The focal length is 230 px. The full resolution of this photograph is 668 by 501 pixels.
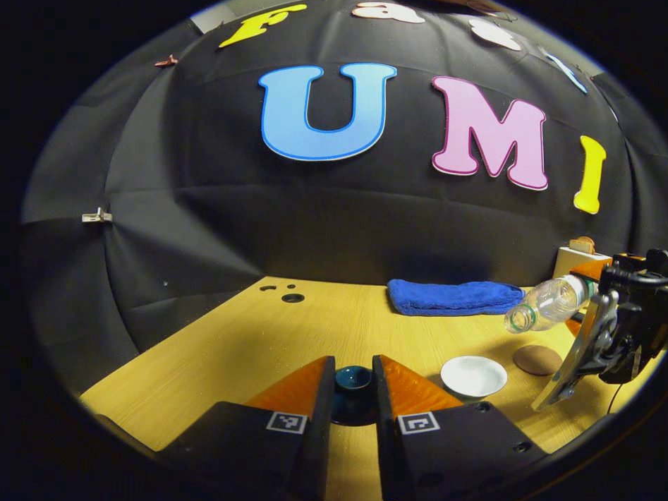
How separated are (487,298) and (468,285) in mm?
85

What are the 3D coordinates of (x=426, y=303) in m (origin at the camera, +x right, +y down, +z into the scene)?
(0.191, 0.126, 0.425)

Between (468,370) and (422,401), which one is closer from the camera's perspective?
(422,401)

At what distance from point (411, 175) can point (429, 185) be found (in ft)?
0.158

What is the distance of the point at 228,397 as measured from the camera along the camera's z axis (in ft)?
0.578

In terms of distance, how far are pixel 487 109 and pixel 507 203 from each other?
0.890 ft

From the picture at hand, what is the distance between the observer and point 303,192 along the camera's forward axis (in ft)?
1.607

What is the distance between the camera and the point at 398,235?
19.89 inches

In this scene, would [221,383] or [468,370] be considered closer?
[468,370]

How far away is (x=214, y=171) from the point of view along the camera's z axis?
0.476 metres

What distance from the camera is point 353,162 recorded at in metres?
0.444

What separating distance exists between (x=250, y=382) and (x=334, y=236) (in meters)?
0.407

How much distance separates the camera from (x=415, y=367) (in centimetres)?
25.0

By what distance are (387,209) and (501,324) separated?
376 mm

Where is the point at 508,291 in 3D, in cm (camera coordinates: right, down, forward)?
(42.9, 11.6, 41.9)

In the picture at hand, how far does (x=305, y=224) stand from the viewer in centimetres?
53.3

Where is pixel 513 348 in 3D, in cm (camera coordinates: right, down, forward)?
(28.9, 18.4, 24.1)

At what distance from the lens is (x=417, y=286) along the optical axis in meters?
0.524

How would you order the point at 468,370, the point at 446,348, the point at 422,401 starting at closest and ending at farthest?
the point at 422,401, the point at 468,370, the point at 446,348

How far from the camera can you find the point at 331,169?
17.95 inches

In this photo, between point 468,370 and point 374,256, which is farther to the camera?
point 374,256

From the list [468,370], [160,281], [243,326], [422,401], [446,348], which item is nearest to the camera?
[422,401]

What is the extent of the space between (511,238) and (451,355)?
0.386m
